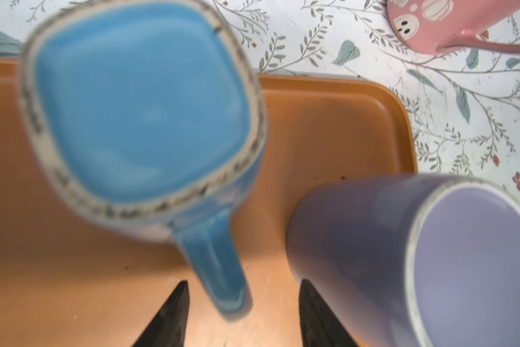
If you tore the picture into two strips with a vertical tear separating the handle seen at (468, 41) from the mug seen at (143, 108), which strip would the mug be on, the right or left strip?
left
Splitting the image with a vertical line between the mug and the handle, is the mug in the left or right part?
left
If a depth map placed the mug at the distance where the handle really is, would the mapped distance for the mug be too high or too low?
too high
Assuming they are the same real size, which would fill more of this camera's frame, the handle or the mug?
the mug
If your eyes travel down the frame, which of the mug or the handle is the final one they meet?
the mug
